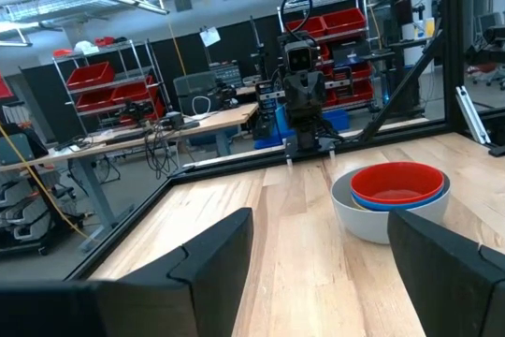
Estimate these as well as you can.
Would the gripper still be short of the blue bowl at (433, 198) after advancing 9 cm in the direction it points? Yes
How far laterally do the gripper fingers have to travel to be aligned with the blue bowl at (433, 198)? No need to be exact. Tell me briefly. Taken left-right from the claw, the blue bowl at (433, 198) is located 15 cm right.
